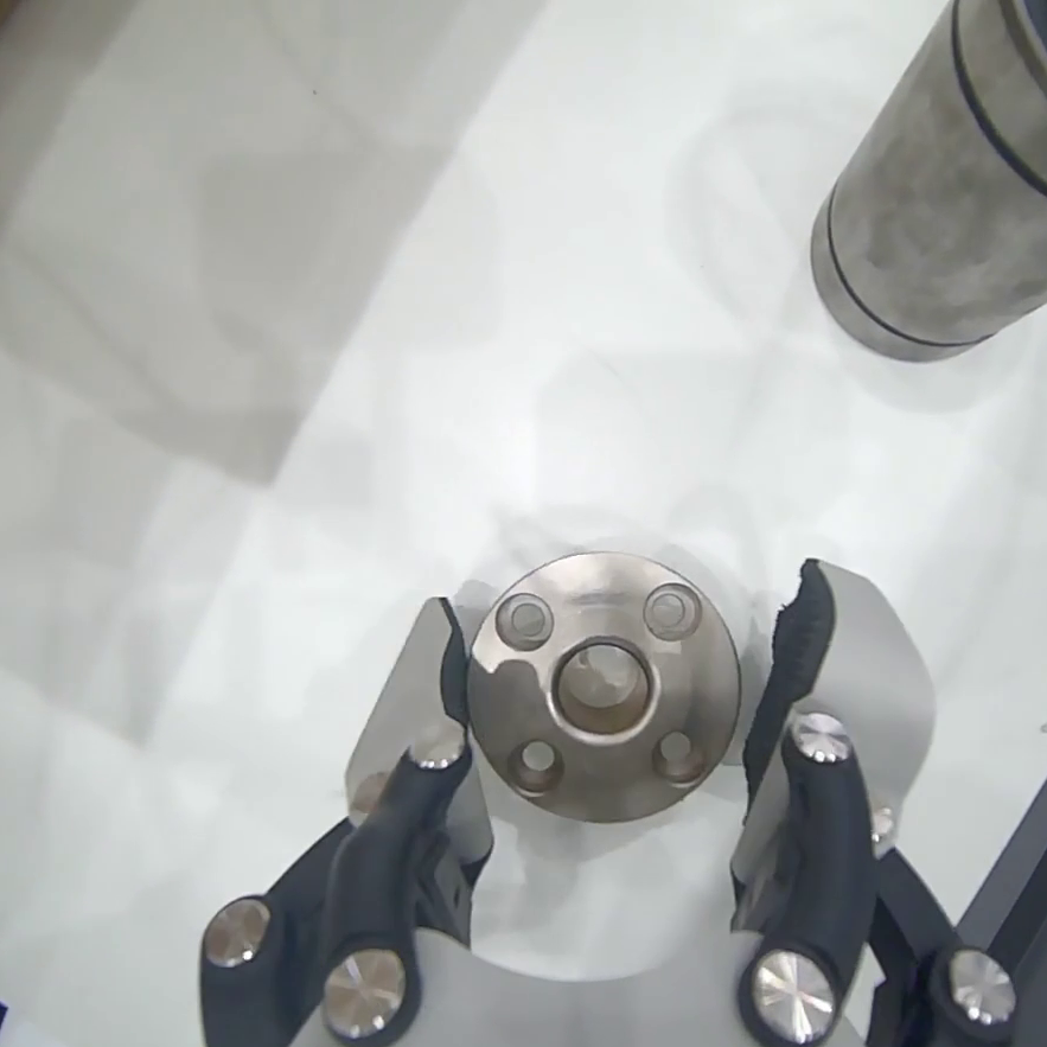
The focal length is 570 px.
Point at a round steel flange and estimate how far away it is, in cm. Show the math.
Location: (605, 671)
Opposite edges: (604, 553), (604, 821)
Apparent span = 821 - 553 = 268 px
Physical span ≈ 5.3 cm
Depth = focal length * physical span / apparent span = 570 * 5.3 / 268 = 11.3 cm
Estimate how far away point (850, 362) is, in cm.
13.4
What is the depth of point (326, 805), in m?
0.139
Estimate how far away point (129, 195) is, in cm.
13.1
